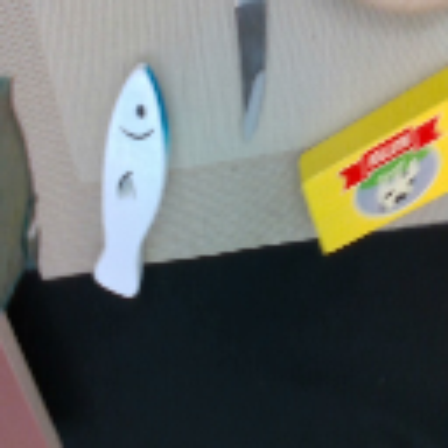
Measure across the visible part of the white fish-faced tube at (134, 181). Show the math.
Real span ≈ 3.0 cm
Edge pixels: (102, 179), (162, 184)
Apparent span = √((162 − 102)² + (184 − 179)²) = 60 px
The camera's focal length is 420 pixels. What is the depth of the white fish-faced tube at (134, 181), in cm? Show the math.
Distance from the camera = focal length × real span / apparent span = 420 × 3.0 / 60 = 21.0 cm
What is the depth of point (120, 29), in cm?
19.7
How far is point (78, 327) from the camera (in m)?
0.259
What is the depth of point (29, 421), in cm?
27.7
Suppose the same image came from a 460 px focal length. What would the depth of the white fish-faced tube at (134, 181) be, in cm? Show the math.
Distance from the camera = focal length × real span / apparent span = 460 × 3.0 / 60 = 23.0 cm
